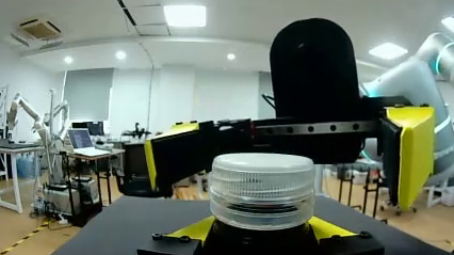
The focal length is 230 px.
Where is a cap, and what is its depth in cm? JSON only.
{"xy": [261, 187], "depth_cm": 7.7}
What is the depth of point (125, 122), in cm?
421.8
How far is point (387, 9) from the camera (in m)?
2.192
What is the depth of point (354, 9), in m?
2.354
